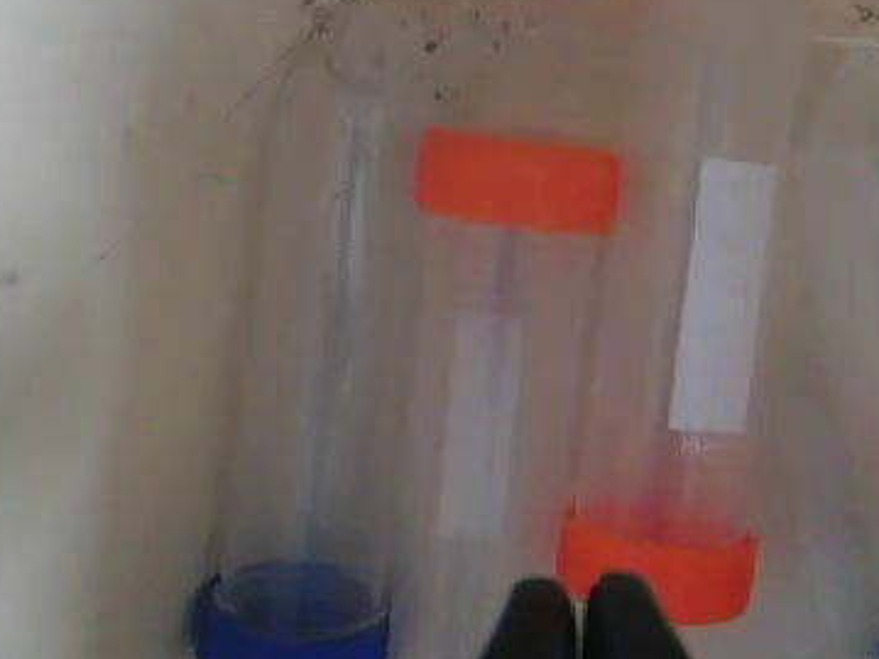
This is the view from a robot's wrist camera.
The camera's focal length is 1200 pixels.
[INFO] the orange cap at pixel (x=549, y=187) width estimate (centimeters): 1.4
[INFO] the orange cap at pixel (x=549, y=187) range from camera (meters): 0.198
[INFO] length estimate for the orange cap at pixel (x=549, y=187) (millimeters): 34
